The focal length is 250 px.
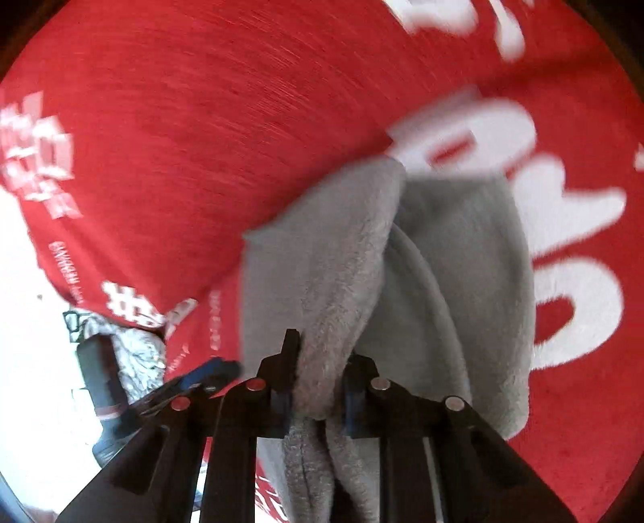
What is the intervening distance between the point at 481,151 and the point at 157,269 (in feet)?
1.50

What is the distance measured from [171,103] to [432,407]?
9.27 inches

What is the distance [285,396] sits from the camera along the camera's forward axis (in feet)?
0.25

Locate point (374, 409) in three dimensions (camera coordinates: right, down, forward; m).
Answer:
(0.019, 0.045, 0.073)

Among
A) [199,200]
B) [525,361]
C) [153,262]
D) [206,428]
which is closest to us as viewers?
[206,428]

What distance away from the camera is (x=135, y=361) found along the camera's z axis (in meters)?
0.72

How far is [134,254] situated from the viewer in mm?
311

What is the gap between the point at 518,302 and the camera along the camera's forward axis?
10.6 centimetres

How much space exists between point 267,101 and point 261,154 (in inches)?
2.06

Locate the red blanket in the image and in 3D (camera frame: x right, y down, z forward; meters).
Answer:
[201, 141], at (-0.093, -0.107, 0.162)

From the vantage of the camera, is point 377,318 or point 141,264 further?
point 141,264

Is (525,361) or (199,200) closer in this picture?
(525,361)

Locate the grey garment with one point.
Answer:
(322,281)

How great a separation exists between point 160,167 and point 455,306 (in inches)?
10.26

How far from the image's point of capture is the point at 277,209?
0.27 m

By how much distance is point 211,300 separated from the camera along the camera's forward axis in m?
0.46

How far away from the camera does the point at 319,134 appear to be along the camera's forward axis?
0.18m

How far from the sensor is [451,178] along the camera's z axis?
0.509 ft

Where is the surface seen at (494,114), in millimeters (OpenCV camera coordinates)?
(141, -129, 130)
